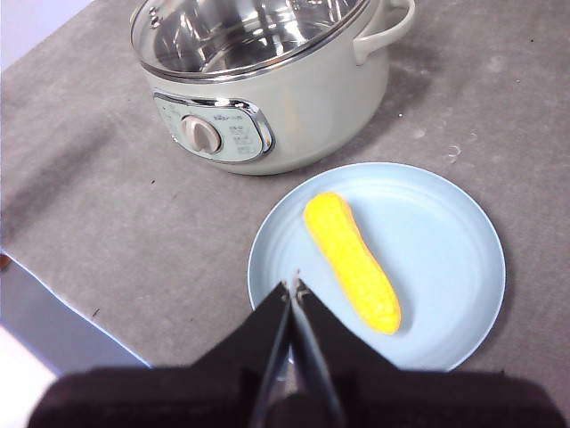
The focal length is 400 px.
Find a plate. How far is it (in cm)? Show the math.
Location: (454, 241)
Opposite edges: (271, 211), (501, 305)
Apparent span = sqrt((501 - 271)**2 + (305 - 211)**2) = 248 px
True span ~ 19.9 cm
Distance from the camera = focal length * true span / apparent span = 400 * 19.9 / 248 = 32.1 cm
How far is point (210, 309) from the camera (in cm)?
35.7
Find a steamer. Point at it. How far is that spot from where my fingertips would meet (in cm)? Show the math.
Where the fingertips would meet: at (291, 290), depth ~ 13.4 cm
Steamer: at (293, 98), depth ~ 33.0 cm
Forward = object depth - fingertip depth = 33.0 - 13.4 = 19.6 cm
Right of the fingertips ~ 0.1 cm
Down from the fingertips ~ -12.0 cm
Straight-line distance = sqrt(forward**2 + right**2 + down**2) = sqrt(19.6**2 + 0.1**2 + (-12.0)**2) = 23.0 cm
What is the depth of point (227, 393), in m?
0.053
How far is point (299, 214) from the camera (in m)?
0.378
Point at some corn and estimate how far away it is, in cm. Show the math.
Location: (351, 261)
Opposite edges: (316, 195), (390, 334)
Apparent span = sqrt((390 - 316)**2 + (334 - 195)**2) = 157 px
True span ~ 13.1 cm
Distance from the camera = focal length * true span / apparent span = 400 * 13.1 / 157 = 33.4 cm
